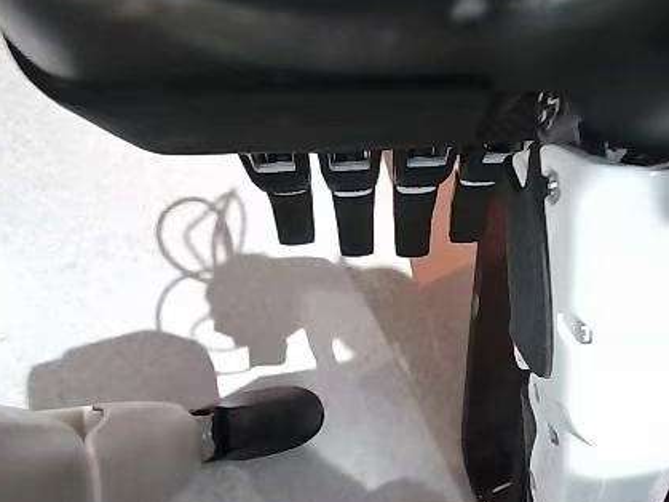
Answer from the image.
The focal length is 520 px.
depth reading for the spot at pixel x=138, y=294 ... 20 in.
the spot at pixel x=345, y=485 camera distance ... 19 in.
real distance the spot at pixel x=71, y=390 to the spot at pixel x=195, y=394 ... 4 in.
